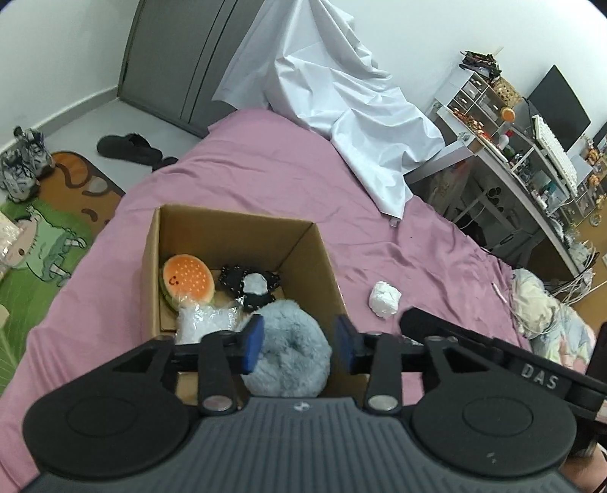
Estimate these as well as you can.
farther from lens, pixel column 194, row 22 or pixel column 337, row 247 ... Pixel column 194, row 22
farther from lens, pixel column 212, row 106 or pixel column 275, row 98 ... Pixel column 212, row 106
farther from lens, pixel column 136, row 121 or pixel column 429, row 110 ... Pixel column 136, row 121
pixel column 408, row 106 camera depth ... 709 millimeters
Distance (pixel column 212, row 106, pixel column 275, row 98) ... 670 millimeters
Euclidean pixel column 408, row 106–pixel column 136, row 121 ... 1172 millimeters
